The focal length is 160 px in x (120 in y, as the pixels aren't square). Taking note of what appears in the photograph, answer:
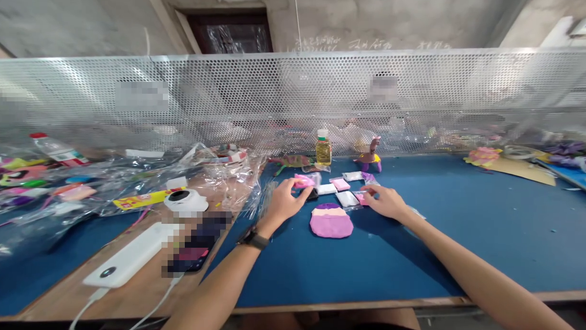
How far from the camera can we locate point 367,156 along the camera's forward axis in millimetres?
557

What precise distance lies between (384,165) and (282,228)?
519 millimetres

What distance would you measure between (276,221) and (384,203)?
0.26 metres

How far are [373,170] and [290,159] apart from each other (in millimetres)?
339

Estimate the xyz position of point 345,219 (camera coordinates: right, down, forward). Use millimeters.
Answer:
(141, 190, 398)

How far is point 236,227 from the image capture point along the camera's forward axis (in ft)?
1.46

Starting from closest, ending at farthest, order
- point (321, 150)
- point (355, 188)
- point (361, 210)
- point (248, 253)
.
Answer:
1. point (248, 253)
2. point (361, 210)
3. point (355, 188)
4. point (321, 150)

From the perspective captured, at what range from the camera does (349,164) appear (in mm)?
654

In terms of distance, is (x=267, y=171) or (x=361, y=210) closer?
(x=361, y=210)

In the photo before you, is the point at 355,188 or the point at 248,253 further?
the point at 355,188

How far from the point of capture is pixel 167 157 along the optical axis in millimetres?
816

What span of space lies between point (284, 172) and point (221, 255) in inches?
14.57

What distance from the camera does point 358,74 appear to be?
92.5cm

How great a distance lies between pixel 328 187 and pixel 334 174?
9.7 cm

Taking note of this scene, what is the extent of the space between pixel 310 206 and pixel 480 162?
30.45 inches

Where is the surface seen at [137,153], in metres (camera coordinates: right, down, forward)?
(-0.689, -0.072, 0.834)

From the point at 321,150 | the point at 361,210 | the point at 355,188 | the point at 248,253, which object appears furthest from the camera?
the point at 321,150

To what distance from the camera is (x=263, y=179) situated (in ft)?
2.05

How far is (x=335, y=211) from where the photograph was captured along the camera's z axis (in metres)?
0.43

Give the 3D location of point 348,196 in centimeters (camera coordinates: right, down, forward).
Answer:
(17.4, 13.2, 46.7)

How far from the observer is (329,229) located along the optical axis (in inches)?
14.69

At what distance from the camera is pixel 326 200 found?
471 millimetres
